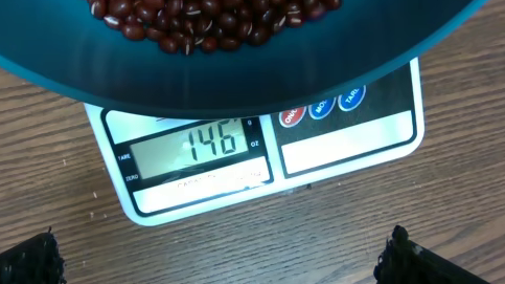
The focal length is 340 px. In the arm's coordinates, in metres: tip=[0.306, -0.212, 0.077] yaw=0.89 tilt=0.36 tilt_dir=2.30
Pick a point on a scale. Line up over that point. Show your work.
Scale: at (190, 166)
Going straight down, the gripper lands at: (217, 189)
Offset right in the picture ≈ -0.013 m
Offset up in the picture ≈ 0.011 m
Picture right, in the arm's axes = (cos(yaw), sin(yaw)) = (cos(0.89), sin(0.89)) = (0.629, 0.777)
Picture up, in the arm's axes = (-sin(yaw), cos(yaw)) = (-0.777, 0.629)
Move = offset right · picture right + offset up · picture up = -0.013 · (0.629, 0.777) + 0.011 · (-0.777, 0.629) = (-0.017, -0.003) m
Goal = tip + move = (0.306, -0.212) + (-0.017, -0.003) = (0.289, -0.215) m
Distance to move = √((-0.017)² + (-0.003)²) = 0.017 m
Lined up before the move (within 0.02 m)? 0.017 < 0.02, so yes
